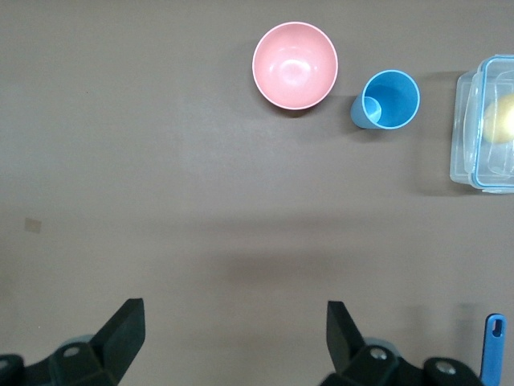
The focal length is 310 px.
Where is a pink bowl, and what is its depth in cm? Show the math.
Location: (295, 56)
Opposite edges: (264, 96), (325, 35)
Span in pixels = √((325 - 264)² + (96 - 35)²) = 86 px
Actual span ≈ 13.1 cm
Distance from the camera = focal length · actual span / span in pixels = 310 · 13.1 / 86 = 47.2 cm
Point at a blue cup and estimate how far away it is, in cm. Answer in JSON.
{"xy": [386, 104], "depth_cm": 51.6}
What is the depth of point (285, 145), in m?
0.55
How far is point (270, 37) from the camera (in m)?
0.49
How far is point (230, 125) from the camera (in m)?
0.55
